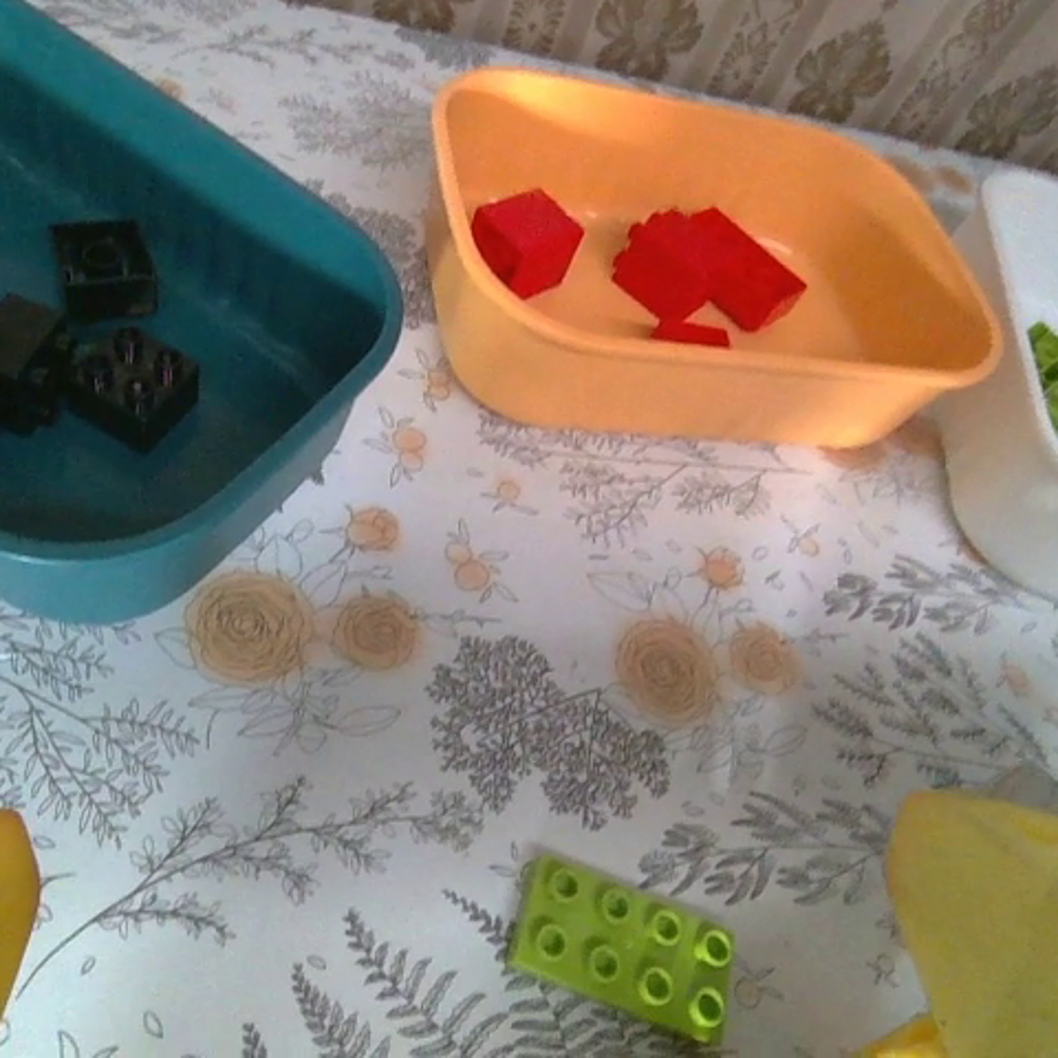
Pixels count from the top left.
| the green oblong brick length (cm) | 6.6 |
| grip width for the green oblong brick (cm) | 3.3 |
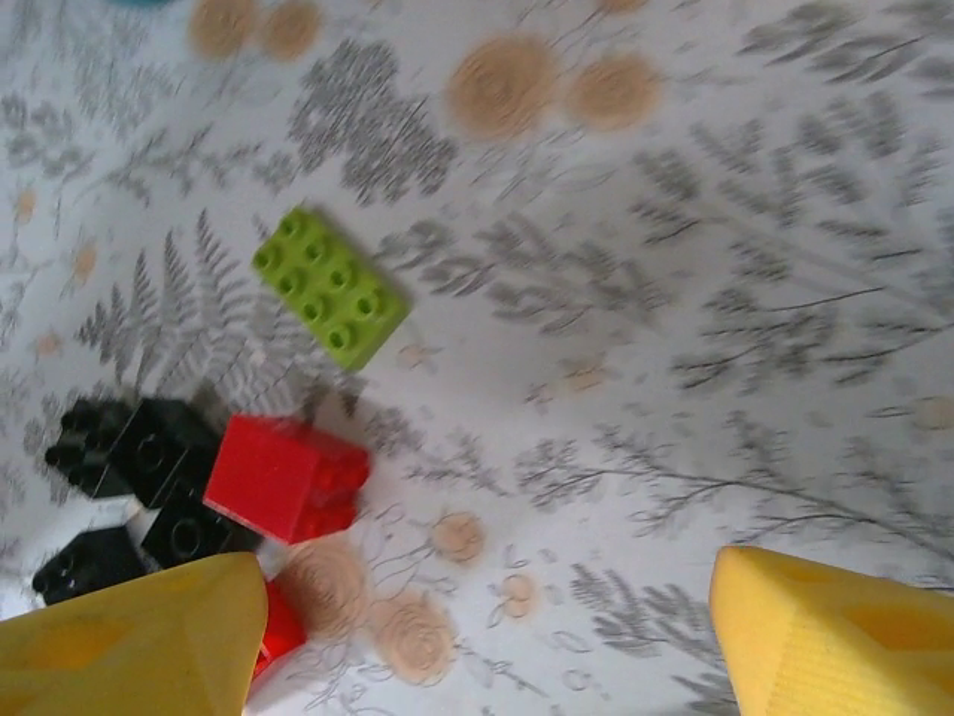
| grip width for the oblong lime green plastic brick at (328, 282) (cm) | 3.3 |
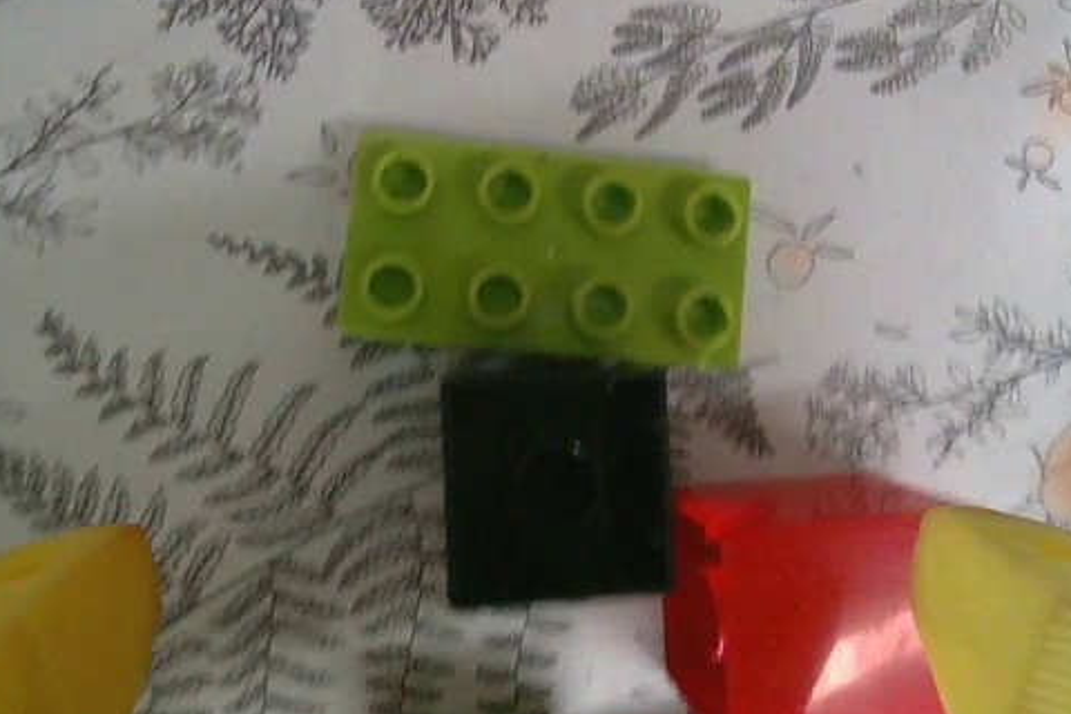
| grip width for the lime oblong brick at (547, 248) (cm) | 3.1 |
